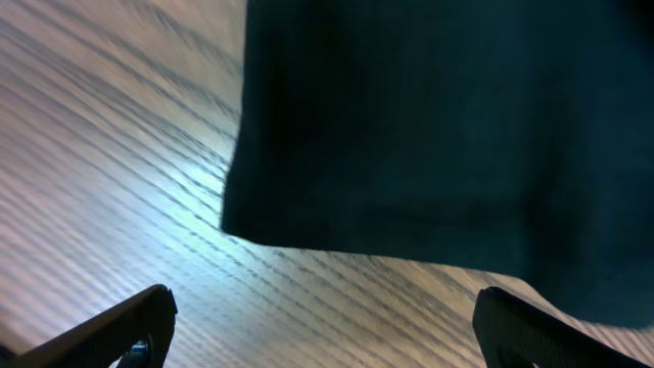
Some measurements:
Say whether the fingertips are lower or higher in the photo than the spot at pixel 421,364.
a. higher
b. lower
a. higher
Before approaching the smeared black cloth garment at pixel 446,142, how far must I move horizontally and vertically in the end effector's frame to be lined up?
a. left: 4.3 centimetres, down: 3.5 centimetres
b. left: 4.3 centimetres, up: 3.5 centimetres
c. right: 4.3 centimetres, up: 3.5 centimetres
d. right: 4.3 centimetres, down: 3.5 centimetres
c. right: 4.3 centimetres, up: 3.5 centimetres
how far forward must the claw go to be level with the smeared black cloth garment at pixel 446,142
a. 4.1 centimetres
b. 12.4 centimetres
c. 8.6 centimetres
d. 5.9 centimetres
a. 4.1 centimetres
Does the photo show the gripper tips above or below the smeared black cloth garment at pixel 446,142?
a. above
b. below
b. below
